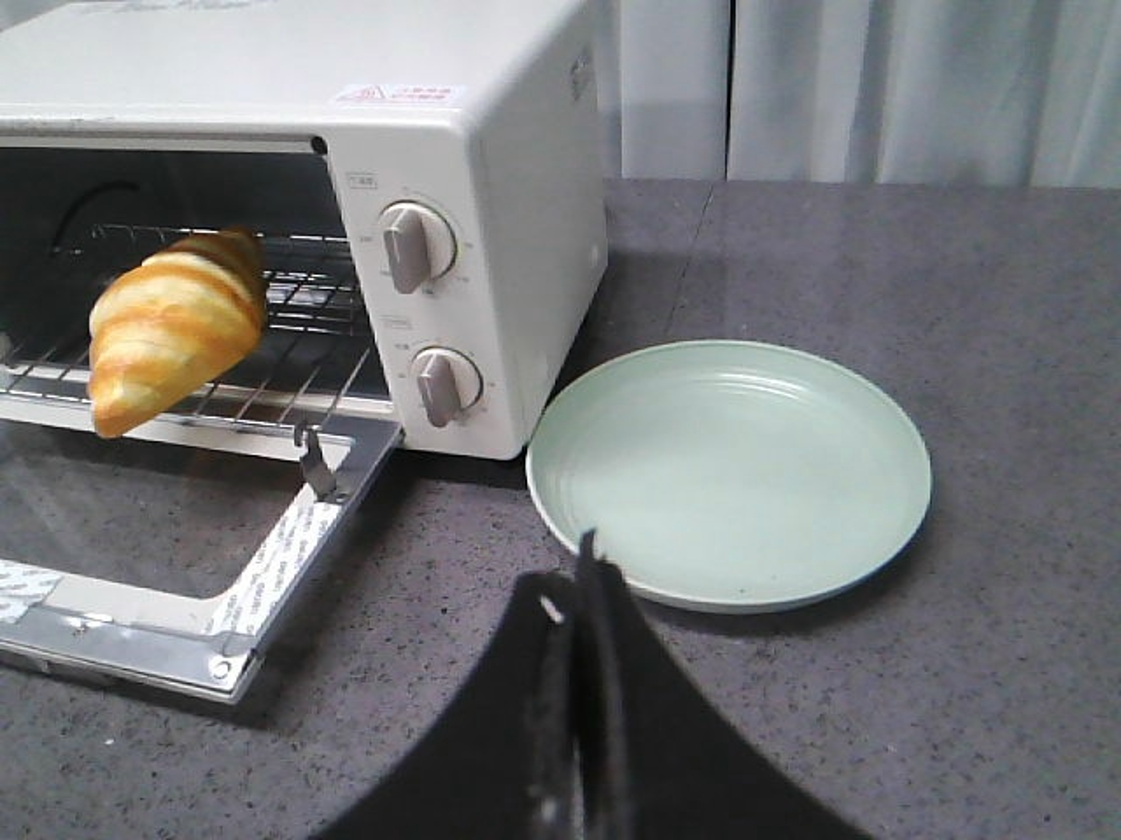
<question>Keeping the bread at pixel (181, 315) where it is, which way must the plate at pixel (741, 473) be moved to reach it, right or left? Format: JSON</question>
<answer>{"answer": "left"}</answer>
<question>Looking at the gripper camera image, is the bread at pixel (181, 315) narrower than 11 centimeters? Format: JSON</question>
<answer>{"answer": true}</answer>
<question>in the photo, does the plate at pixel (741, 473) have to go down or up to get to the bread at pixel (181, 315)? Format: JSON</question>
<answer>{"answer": "up"}</answer>
